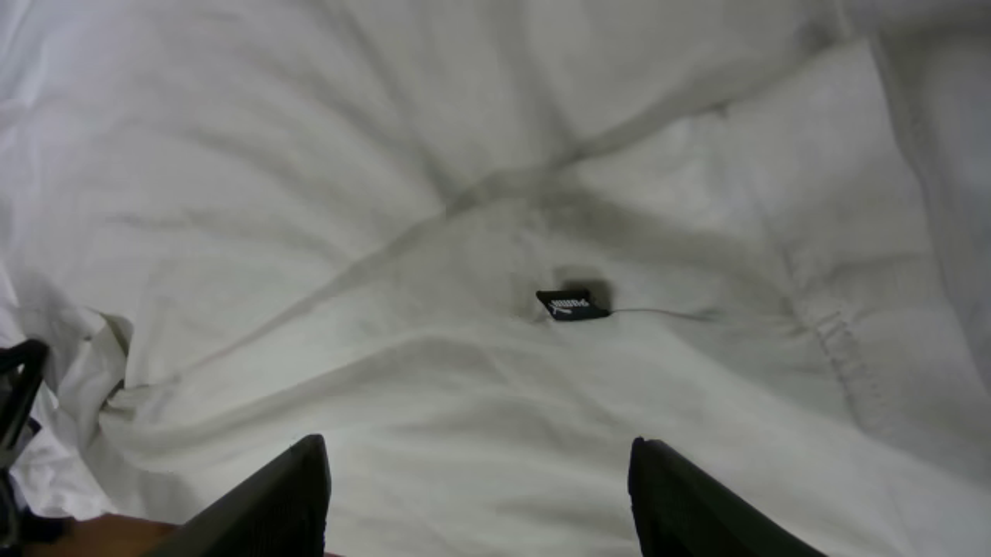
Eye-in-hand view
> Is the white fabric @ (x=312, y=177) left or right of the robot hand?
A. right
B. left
B
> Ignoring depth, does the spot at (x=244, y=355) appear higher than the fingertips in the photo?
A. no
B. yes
B
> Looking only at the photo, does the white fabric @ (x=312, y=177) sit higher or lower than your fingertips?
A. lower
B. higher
B
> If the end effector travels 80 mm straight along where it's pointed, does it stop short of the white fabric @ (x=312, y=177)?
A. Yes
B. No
A
